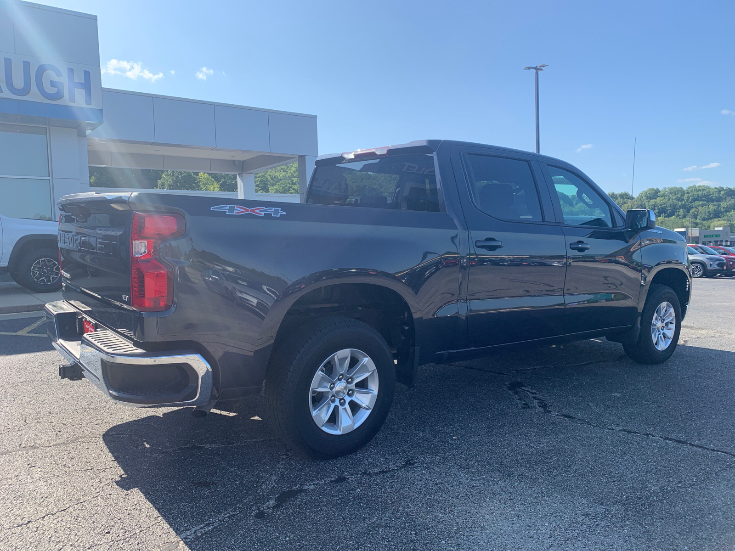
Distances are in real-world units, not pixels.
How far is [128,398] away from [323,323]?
1.09 m

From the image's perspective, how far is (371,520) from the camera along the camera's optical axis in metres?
2.54

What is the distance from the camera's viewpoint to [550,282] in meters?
4.25

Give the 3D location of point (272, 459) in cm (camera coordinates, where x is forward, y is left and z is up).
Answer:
(321, 57, -109)

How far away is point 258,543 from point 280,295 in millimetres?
1195

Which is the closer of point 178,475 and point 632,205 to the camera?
point 178,475

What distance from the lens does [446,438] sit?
3.55 metres

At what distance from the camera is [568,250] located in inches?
173

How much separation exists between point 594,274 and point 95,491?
157 inches

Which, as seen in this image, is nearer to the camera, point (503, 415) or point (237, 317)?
point (237, 317)

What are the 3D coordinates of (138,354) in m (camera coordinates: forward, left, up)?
(2.58, 1.09, -0.38)

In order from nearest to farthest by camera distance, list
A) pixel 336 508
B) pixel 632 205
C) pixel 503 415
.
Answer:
pixel 336 508
pixel 503 415
pixel 632 205

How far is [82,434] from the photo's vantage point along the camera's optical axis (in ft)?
11.7

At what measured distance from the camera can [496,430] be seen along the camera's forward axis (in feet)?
12.1

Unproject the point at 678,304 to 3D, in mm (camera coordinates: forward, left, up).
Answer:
(5688, -3269, -302)

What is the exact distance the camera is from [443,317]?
3.63 m

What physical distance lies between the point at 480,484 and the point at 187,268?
190 centimetres

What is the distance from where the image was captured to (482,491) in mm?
2824

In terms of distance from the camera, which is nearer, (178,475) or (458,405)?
(178,475)

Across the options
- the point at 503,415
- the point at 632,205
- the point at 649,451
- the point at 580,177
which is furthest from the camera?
the point at 632,205

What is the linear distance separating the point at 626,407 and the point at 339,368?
243 centimetres

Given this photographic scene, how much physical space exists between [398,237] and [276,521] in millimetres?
1740

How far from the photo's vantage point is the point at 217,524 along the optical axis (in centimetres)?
250
